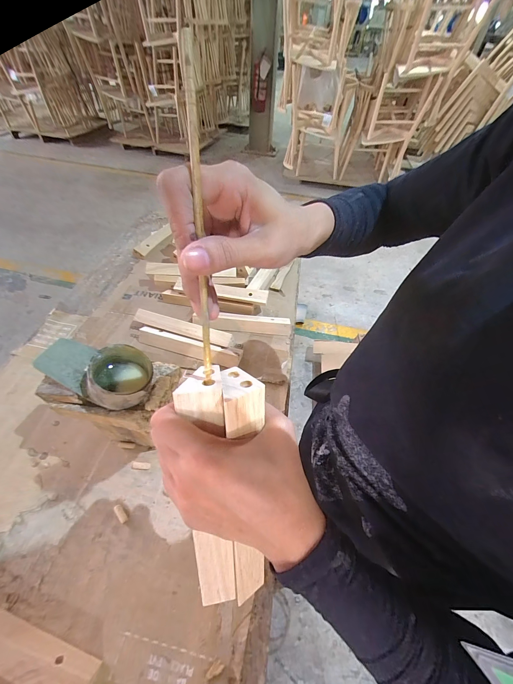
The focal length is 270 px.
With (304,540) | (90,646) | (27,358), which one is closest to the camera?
(304,540)

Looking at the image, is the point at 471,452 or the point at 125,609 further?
the point at 125,609

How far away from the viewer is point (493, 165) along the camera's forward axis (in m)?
0.211

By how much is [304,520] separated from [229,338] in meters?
0.475

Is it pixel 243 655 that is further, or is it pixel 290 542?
pixel 243 655

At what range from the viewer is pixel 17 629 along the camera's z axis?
0.341m

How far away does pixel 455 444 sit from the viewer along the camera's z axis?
0.154m

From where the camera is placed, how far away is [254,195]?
173 mm

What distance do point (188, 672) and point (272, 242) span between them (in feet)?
1.687

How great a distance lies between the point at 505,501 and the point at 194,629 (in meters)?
0.431

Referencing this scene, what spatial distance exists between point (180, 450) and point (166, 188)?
0.523 ft

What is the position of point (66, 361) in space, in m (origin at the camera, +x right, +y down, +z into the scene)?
(-0.275, 0.028, 0.385)

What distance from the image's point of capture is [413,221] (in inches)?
13.27

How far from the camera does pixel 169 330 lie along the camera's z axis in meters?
0.641

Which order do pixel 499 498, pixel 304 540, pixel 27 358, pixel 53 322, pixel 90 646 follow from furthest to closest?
1. pixel 53 322
2. pixel 27 358
3. pixel 90 646
4. pixel 304 540
5. pixel 499 498

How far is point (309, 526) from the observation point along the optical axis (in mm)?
177

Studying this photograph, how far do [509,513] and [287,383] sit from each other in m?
0.467

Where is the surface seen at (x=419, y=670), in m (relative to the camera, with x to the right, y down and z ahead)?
(0.104, 0.209, 0.170)

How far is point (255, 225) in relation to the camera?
0.183 meters

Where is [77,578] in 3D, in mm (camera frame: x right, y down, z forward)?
(-257, 340, 382)

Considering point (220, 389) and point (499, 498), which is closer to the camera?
point (499, 498)

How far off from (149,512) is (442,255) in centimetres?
52.6

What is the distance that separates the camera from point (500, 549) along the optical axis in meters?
0.130
